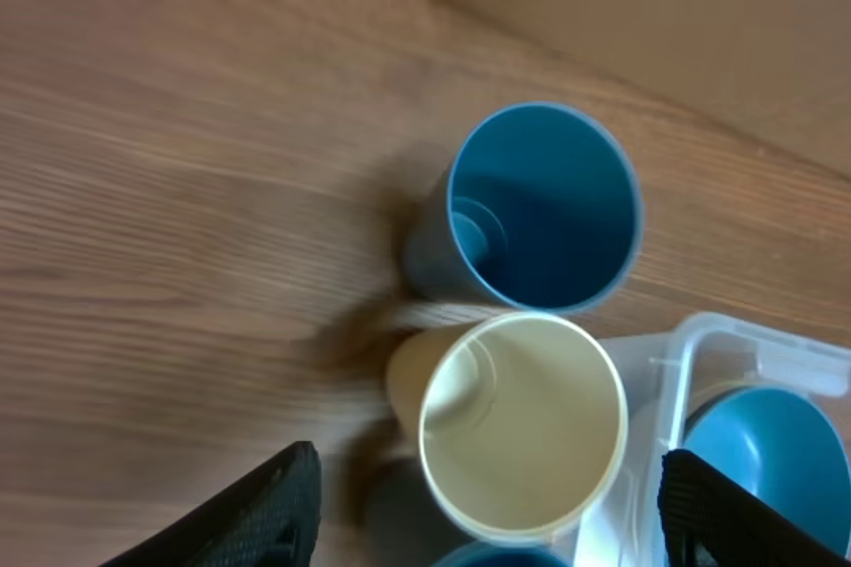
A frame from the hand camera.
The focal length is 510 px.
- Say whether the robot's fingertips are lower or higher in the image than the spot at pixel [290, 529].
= higher
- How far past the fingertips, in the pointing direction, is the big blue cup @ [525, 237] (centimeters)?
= 24.4
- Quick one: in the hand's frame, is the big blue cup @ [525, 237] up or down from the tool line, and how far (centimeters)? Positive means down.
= +4.7
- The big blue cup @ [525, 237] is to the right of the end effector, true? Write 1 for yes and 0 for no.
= 1
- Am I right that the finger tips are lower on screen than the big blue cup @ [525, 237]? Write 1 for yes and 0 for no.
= 1
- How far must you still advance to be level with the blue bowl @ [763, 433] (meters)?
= 0.232
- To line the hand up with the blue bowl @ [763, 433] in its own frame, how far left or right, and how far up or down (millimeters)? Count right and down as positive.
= [+209, +204]
